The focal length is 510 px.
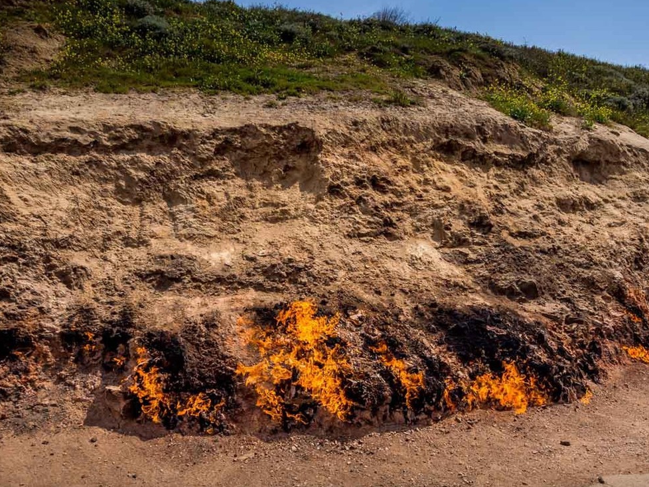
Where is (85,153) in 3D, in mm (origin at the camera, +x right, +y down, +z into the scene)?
(-4020, -1511, 8576)

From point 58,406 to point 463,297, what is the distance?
635 centimetres

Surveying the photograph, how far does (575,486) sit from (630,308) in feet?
16.6

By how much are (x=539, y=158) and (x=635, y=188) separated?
9.11ft

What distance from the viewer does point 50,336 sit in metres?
6.85

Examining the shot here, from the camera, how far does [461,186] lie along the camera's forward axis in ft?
34.4

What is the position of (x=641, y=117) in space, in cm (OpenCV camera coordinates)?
(1027, -407, 1671)

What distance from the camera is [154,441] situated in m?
6.30

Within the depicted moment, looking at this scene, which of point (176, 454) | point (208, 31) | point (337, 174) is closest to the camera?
point (176, 454)

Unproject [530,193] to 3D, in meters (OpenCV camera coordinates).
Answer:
(4.43, -1.08, 11.05)

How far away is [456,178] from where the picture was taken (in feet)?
34.8

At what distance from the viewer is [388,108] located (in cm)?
1142

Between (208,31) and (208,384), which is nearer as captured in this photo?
(208,384)

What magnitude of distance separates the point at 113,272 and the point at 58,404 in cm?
204

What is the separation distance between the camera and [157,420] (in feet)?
21.3

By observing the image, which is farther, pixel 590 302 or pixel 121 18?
pixel 121 18

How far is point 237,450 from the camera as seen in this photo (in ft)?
20.9

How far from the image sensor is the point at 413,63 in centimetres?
1520

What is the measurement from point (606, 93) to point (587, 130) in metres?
6.19

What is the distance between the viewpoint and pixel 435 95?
510 inches

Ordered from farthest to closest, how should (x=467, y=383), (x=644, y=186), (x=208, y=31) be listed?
(x=208, y=31), (x=644, y=186), (x=467, y=383)

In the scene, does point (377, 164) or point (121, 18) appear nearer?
point (377, 164)

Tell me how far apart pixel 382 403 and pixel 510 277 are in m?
3.74
